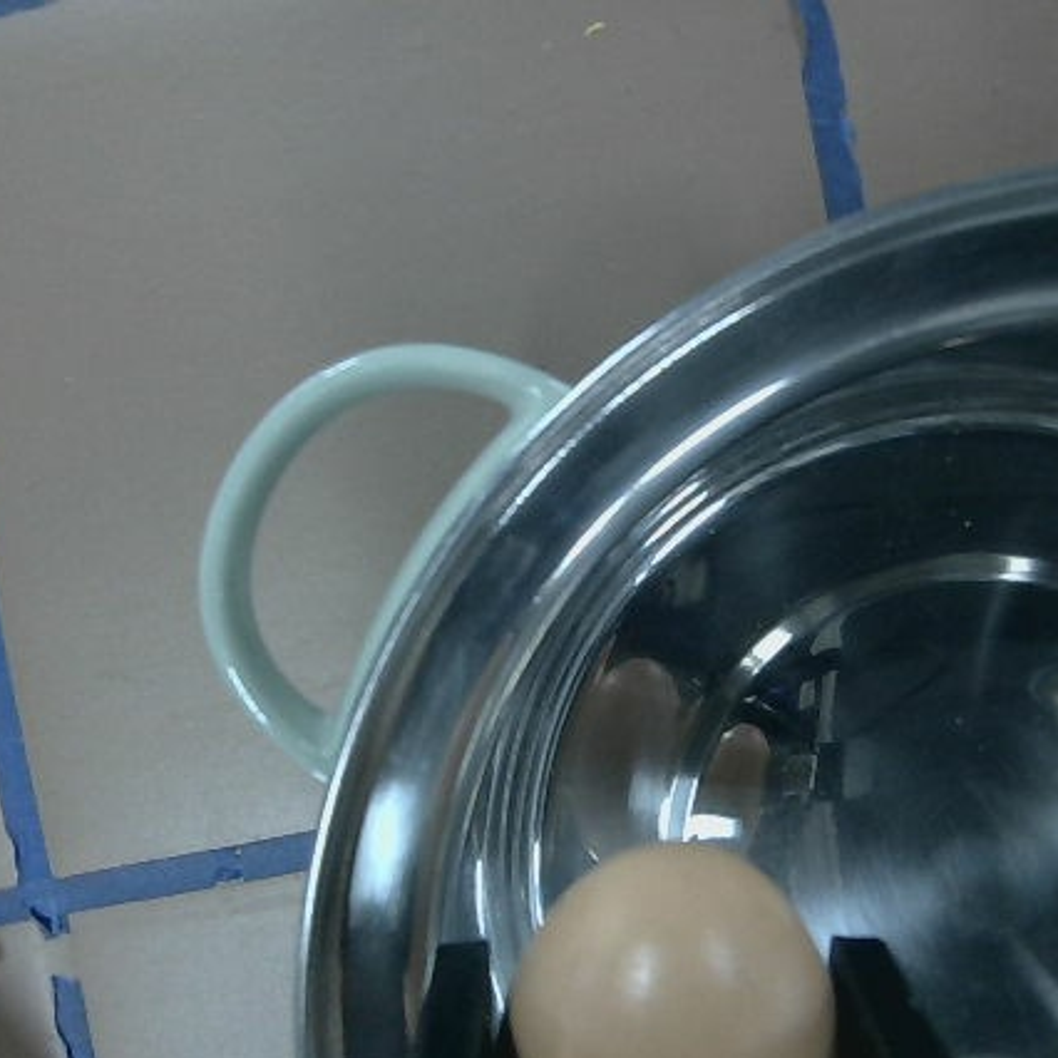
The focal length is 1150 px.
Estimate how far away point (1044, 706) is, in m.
0.243
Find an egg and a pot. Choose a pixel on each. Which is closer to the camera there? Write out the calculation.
Egg: pixel (674, 1017), depth ≈ 13.4 cm
Pot: pixel (922, 582), depth ≈ 23.6 cm
Comparison: 13.4 < 23.6
Answer: egg
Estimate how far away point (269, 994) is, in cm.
30.2
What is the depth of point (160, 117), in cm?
29.7
